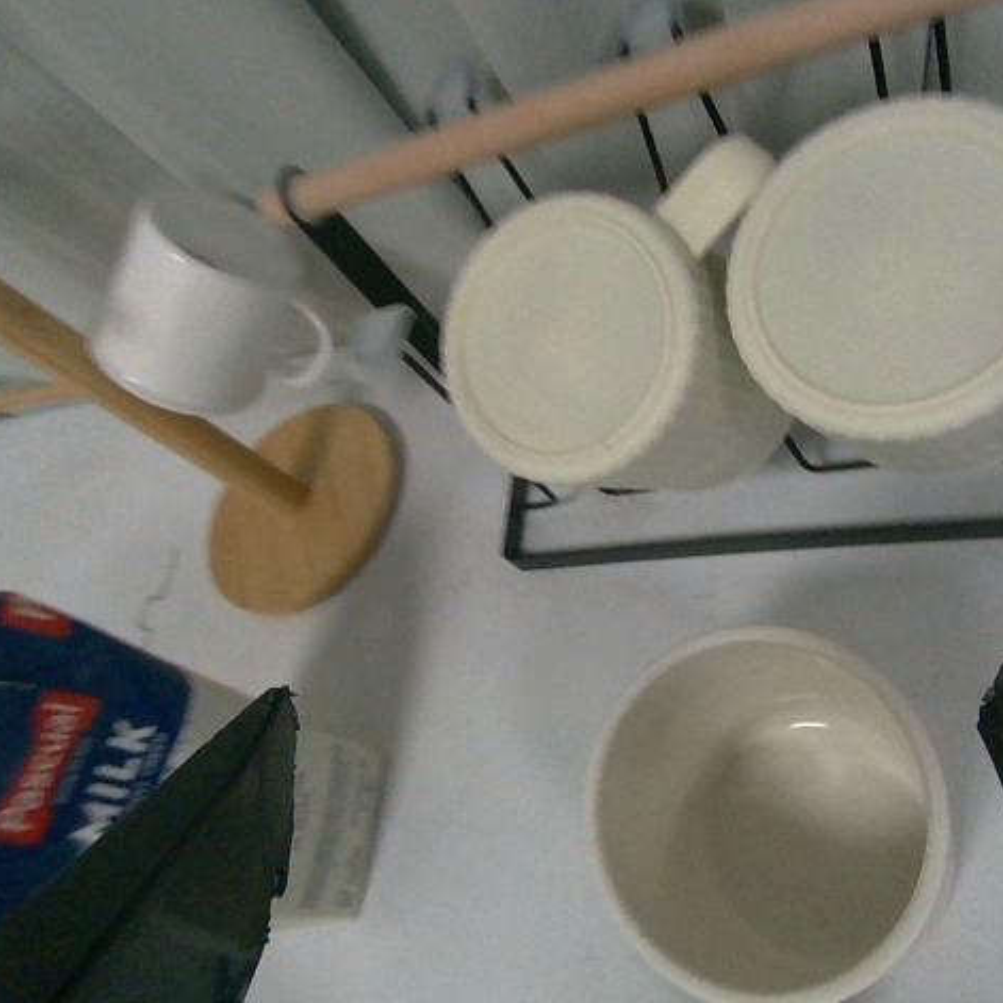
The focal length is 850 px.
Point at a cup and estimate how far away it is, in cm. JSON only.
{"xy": [593, 369], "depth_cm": 20.9}
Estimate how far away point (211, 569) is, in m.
0.482
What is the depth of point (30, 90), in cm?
32.9
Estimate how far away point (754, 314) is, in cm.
19.2
